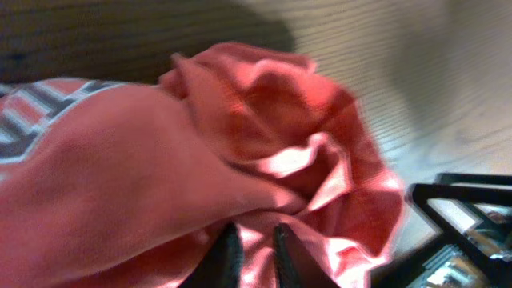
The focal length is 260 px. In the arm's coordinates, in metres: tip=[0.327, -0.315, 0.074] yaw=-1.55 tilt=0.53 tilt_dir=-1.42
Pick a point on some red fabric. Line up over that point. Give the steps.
Red fabric: at (237, 145)
Spot straight below the gripper: (255, 236)
Error right in the picture ≈ 0.001 m
Error up in the picture ≈ 0.030 m
Picture right, in the arm's axes = (cos(yaw), sin(yaw)) = (cos(-1.55), sin(-1.55)) = (0.021, -1.000)
Picture up, in the arm's axes = (-sin(yaw), cos(yaw)) = (1.000, 0.021)
Move = error right × picture right + error up × picture up = 0.001 × (0.021, -1.000) + 0.030 × (1.000, 0.021) = (0.030, 0.000) m
Goal = tip + move = (0.327, -0.315) + (0.030, 0.000) = (0.357, -0.315) m
Length of the move = √(0.030² + 0.000²) = 0.030 m
Already lined up (within 0.02 m)? 0.030 ≥ 0.02, so no
